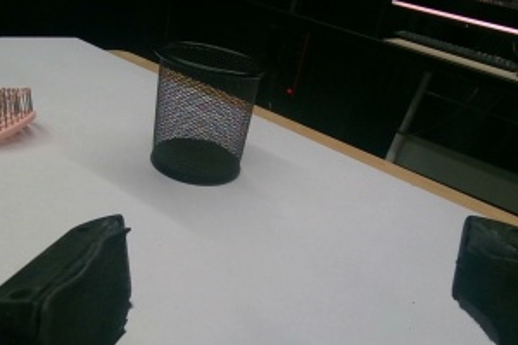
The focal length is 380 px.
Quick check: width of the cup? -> Something like 0.078 m.
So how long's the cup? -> Around 0.124 m, longest side.
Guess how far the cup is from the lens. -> Looks like 0.288 m.
